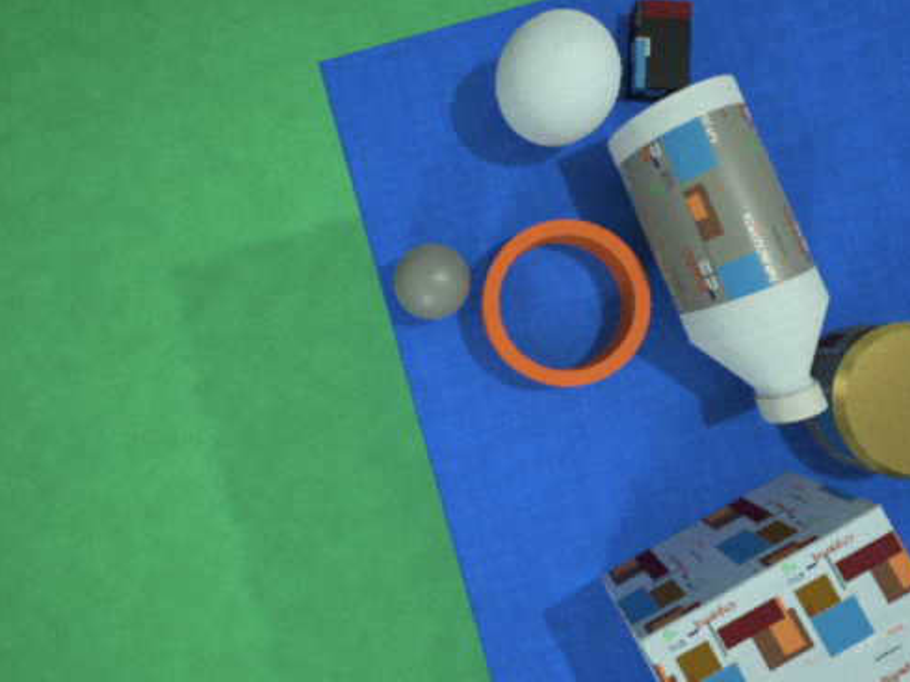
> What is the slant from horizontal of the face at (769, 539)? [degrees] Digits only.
90
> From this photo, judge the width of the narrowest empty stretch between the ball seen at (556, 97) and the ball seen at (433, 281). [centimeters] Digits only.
7.4
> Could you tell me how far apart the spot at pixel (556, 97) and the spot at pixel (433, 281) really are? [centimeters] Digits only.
10.9
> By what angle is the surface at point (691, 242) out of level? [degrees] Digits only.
51
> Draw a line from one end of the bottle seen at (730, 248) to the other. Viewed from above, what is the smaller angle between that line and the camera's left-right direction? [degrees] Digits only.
68
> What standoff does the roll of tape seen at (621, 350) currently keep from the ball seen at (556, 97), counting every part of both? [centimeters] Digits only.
4.1
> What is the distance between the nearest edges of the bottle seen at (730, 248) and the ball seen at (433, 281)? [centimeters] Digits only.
9.8
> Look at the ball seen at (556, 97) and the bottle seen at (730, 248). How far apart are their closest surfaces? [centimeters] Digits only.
1.0
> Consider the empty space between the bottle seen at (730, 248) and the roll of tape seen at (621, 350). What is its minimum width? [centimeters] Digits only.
0.9
